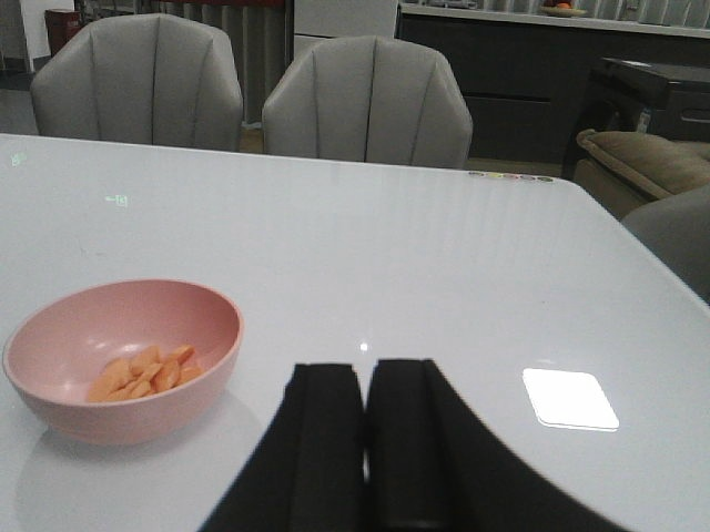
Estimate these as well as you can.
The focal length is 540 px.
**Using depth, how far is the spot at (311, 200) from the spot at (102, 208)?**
~261 mm

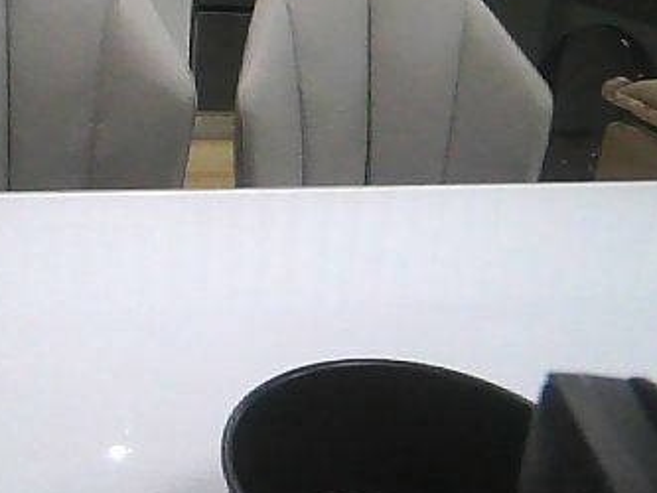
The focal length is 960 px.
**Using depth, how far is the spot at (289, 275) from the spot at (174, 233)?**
~121 mm

